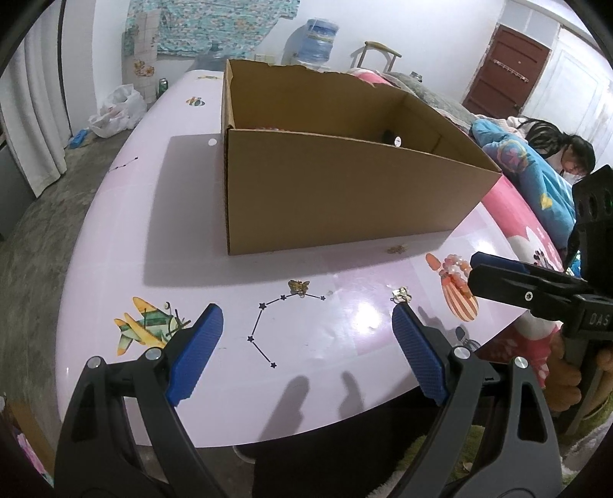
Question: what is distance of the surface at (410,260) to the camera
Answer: 9 inches.

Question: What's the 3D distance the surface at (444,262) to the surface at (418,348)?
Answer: 8 inches.

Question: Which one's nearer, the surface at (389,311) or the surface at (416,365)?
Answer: The surface at (416,365).

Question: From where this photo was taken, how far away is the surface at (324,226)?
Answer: 8 inches.

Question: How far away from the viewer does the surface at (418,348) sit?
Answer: 3 inches.

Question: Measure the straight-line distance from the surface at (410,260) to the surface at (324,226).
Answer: 4 inches.

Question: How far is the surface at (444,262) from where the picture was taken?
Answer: 10 inches.

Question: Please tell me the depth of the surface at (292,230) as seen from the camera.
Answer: 7 inches.

